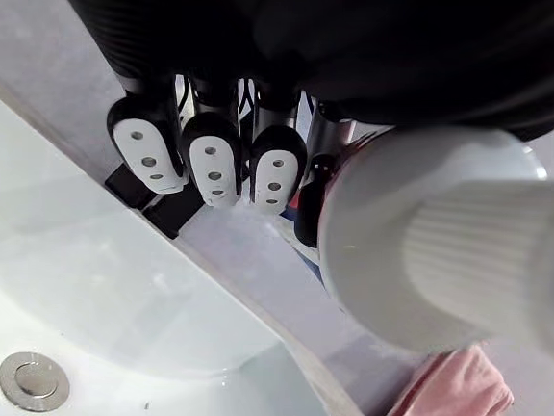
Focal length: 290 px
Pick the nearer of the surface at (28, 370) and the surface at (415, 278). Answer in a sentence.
Comparing the surface at (28, 370) with the surface at (415, 278), the nearer to the camera is the surface at (415, 278).

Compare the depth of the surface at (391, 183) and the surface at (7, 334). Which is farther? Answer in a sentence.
Comparing how far the surface at (391, 183) and the surface at (7, 334) are from the camera, the farther is the surface at (7, 334).

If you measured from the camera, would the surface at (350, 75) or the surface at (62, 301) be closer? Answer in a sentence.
Of the two, the surface at (350, 75) and the surface at (62, 301), the one nearest the camera is the surface at (350, 75).

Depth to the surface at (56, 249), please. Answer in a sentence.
The surface at (56, 249) appears at a camera distance of 25.1 cm.

